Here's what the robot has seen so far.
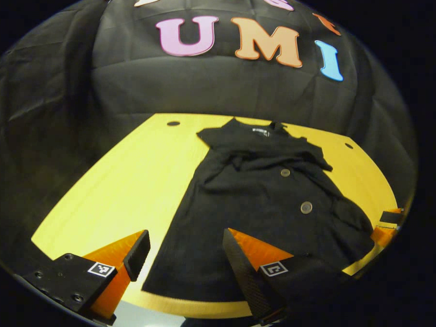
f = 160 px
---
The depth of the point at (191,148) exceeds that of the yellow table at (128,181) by 13.0 centimetres.
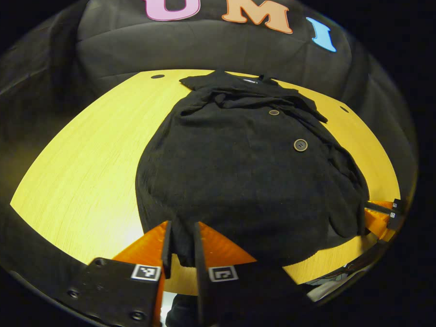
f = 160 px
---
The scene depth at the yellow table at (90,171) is 15.3 centimetres.
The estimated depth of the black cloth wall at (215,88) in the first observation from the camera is 63.2 centimetres.
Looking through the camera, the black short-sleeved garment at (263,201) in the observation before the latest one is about 24.4 centimetres away.
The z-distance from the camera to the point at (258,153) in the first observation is 32.1 centimetres.
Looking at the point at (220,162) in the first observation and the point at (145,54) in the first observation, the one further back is the point at (145,54) in the first observation.
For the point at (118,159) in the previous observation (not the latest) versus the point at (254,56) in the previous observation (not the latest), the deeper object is the point at (254,56) in the previous observation (not the latest).
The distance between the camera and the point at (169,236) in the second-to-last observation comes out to 18.3 centimetres.
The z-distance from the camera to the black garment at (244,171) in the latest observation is 17.4 centimetres.
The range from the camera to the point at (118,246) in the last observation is 10.2 centimetres.
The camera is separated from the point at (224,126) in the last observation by 22.4 centimetres.
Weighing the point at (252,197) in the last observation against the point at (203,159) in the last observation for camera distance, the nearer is the point at (252,197) in the last observation.
